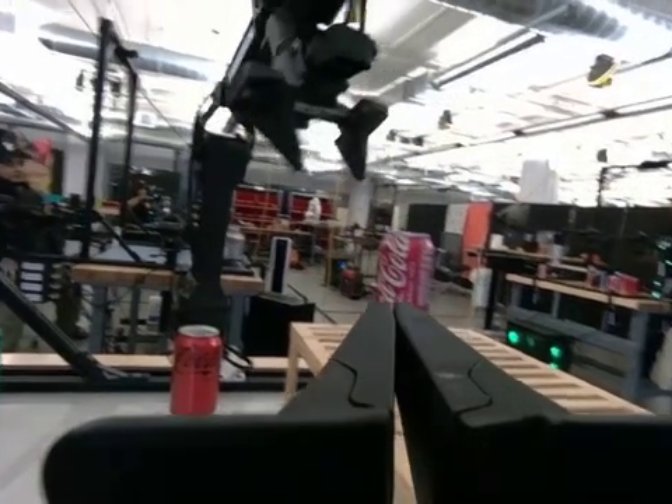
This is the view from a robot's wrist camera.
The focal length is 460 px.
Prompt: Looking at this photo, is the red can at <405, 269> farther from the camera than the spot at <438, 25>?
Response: No

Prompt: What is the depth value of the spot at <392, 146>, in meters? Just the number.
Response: 4.697

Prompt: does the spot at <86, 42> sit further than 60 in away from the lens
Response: Yes

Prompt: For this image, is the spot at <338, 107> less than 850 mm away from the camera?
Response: Yes

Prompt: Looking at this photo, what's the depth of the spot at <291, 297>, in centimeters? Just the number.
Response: 320.6

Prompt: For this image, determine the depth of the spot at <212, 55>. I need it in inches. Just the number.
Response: 139.5

